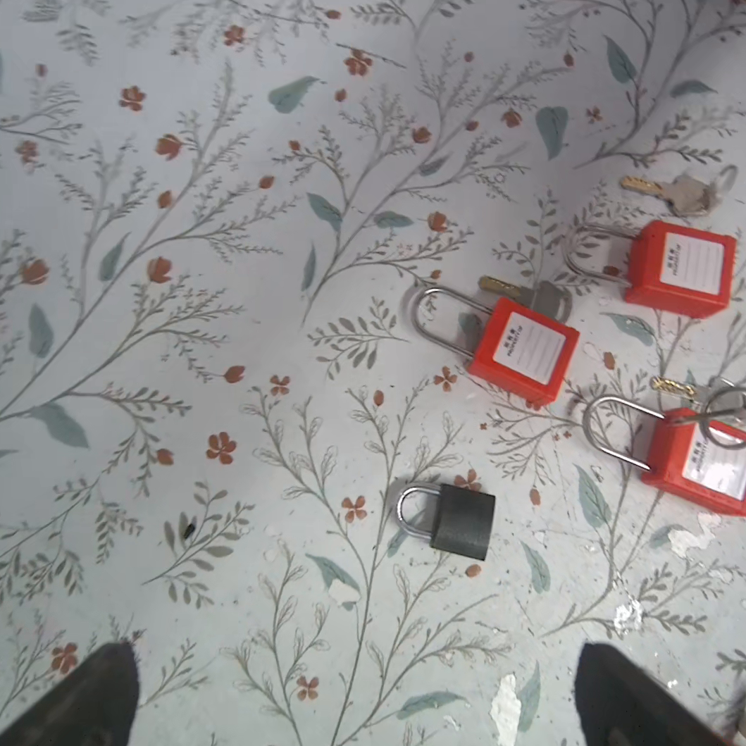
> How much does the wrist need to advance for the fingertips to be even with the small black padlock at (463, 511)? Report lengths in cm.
Something like 12.9 cm.
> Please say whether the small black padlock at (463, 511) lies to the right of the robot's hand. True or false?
true
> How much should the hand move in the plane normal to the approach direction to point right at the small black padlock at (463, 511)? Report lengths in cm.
Shift 5.7 cm to the right and 6.8 cm down.
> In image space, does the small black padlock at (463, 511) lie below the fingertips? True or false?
False.
